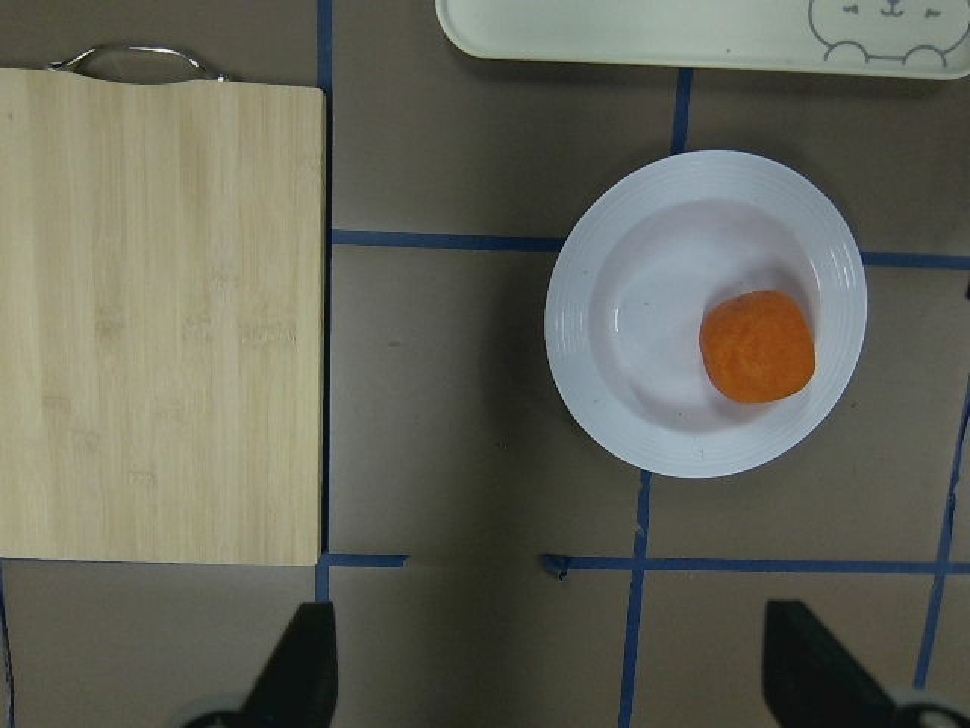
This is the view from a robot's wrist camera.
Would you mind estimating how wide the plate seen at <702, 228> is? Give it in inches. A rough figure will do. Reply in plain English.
The plate seen at <702, 228> has a width of 9 inches.
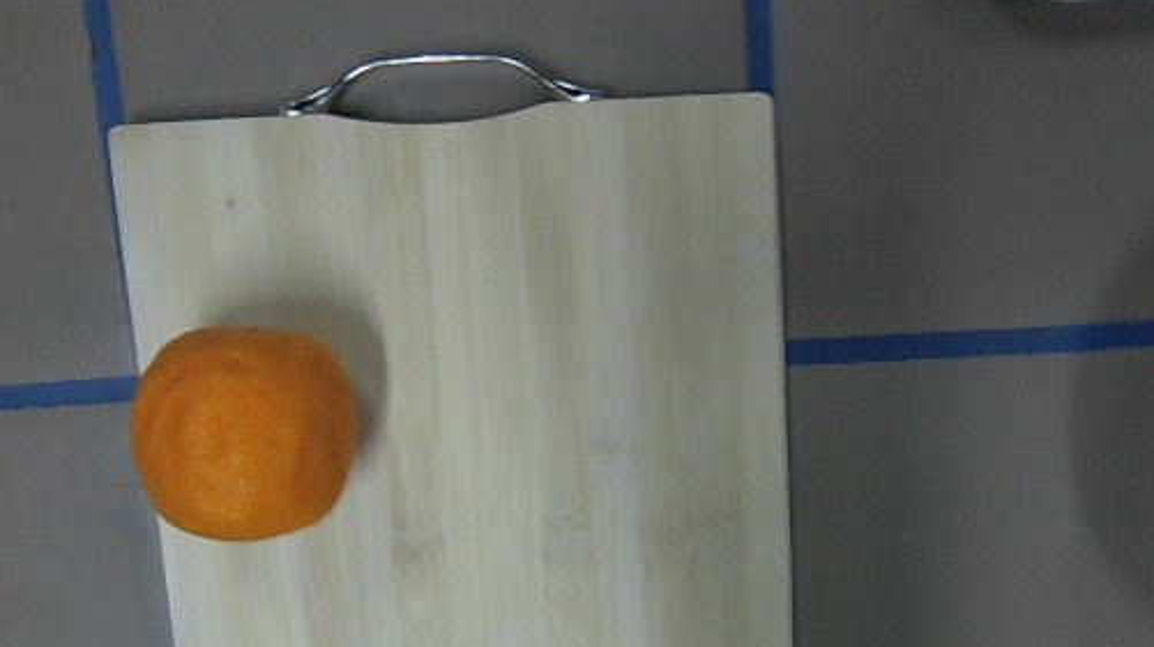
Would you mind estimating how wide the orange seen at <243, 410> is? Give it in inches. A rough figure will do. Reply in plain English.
The orange seen at <243, 410> has a width of 3 inches.
